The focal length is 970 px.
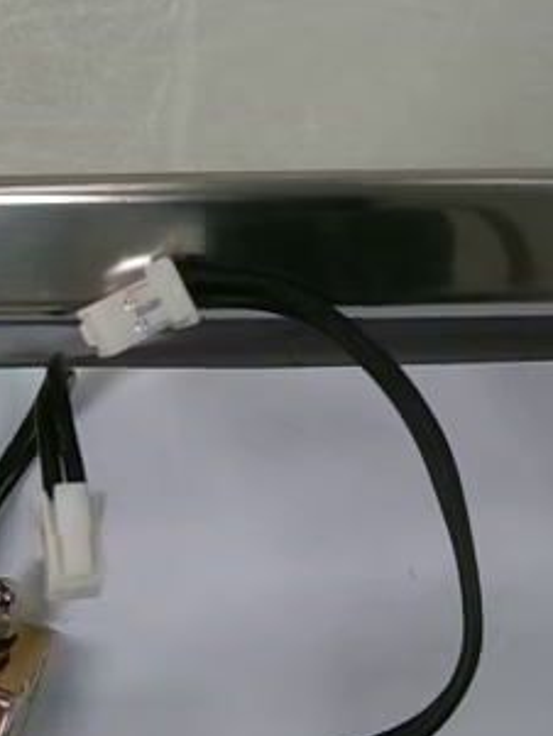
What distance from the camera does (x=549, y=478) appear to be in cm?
12.5

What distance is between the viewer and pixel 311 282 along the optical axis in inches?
3.44

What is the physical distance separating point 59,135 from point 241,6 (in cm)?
2.6

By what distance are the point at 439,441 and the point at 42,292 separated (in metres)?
0.054

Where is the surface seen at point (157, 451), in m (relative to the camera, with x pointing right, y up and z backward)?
(-0.015, -0.011, -0.122)

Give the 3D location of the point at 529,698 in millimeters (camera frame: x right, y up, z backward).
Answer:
(36, -47, -135)

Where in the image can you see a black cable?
(468, 570)

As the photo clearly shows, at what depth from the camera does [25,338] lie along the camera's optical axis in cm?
11.5

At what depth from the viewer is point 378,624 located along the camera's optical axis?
5.16 inches

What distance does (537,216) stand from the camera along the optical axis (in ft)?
0.283

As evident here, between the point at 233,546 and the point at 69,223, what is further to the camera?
the point at 233,546

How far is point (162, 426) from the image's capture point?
4.78 inches

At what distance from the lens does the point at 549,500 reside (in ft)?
0.415

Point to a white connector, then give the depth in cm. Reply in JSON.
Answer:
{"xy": [140, 301], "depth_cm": 8.6}

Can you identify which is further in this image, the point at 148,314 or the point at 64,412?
the point at 64,412

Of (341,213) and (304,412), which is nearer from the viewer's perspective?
(341,213)

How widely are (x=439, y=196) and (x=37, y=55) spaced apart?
2.08 inches

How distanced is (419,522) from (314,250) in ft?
0.174

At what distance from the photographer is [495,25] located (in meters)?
0.111
